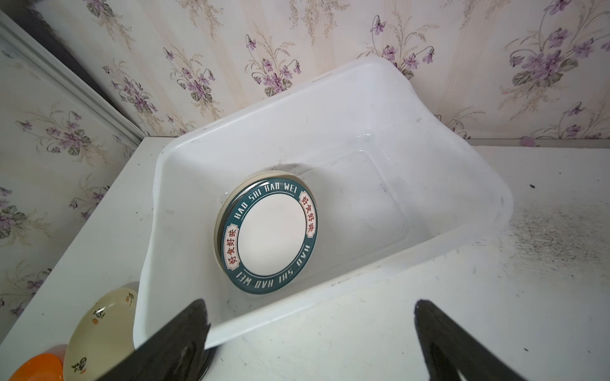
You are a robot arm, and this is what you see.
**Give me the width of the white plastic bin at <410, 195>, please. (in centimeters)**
41.7

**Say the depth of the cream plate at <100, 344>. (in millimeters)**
386

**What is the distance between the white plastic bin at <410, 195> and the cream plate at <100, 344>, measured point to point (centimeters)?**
61.3

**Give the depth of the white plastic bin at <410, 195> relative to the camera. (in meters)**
0.381

